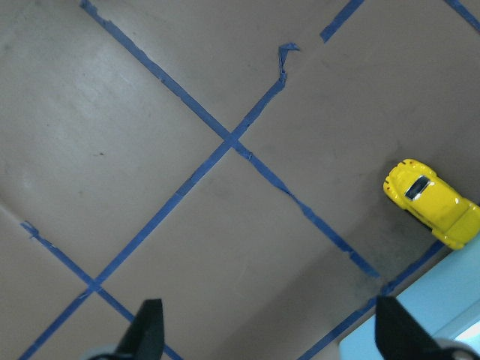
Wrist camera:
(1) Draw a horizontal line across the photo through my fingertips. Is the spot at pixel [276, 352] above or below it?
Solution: The spot at pixel [276, 352] appears below the fingertips in the photo.
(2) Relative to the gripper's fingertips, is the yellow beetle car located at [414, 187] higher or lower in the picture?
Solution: In the picture, the yellow beetle car located at [414, 187] appears higher than the gripper's fingertips.
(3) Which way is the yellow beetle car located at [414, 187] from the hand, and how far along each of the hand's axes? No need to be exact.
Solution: It's 15 cm to the right, 4 cm up and 18 cm forward.
